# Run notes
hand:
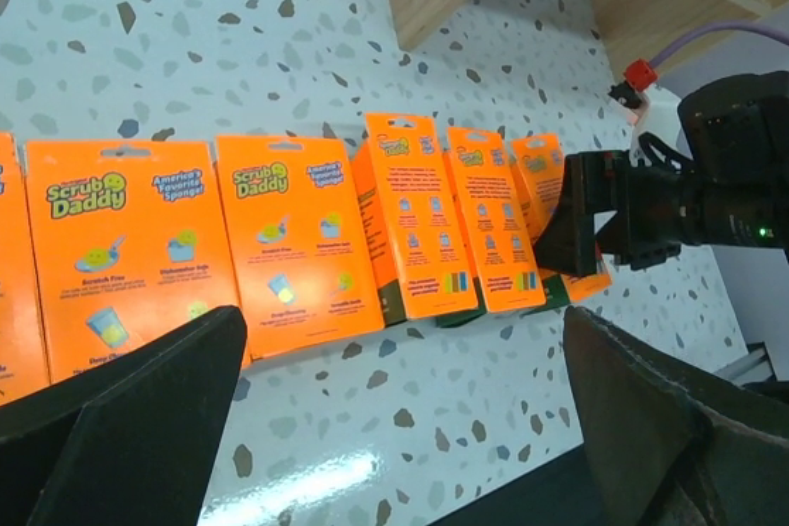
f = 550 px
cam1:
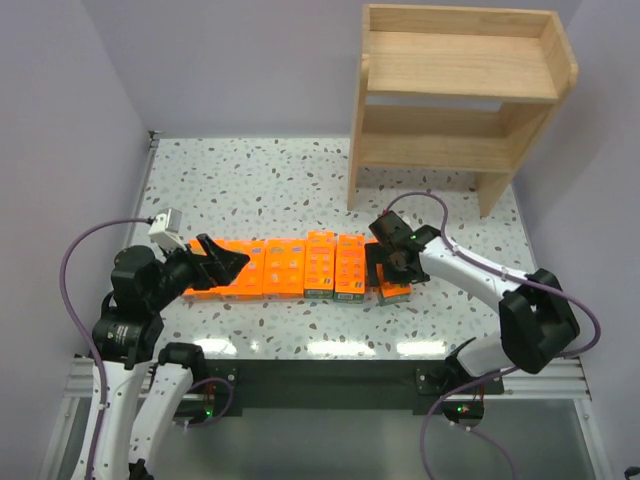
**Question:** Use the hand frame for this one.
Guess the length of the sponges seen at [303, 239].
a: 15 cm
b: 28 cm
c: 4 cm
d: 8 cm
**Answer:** a

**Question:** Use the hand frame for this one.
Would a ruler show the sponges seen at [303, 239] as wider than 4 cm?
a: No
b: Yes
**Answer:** b

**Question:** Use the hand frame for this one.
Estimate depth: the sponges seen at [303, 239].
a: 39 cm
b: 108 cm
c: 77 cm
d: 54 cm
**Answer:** a

